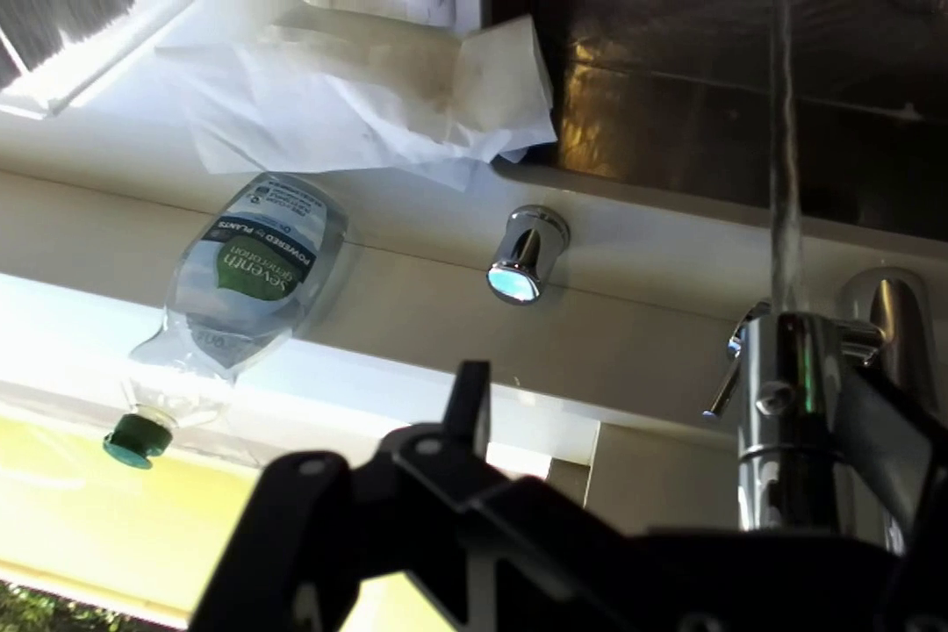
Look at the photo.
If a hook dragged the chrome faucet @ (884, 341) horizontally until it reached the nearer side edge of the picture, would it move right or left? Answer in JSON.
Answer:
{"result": "right"}
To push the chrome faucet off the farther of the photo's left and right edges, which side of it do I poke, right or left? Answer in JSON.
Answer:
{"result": "right"}
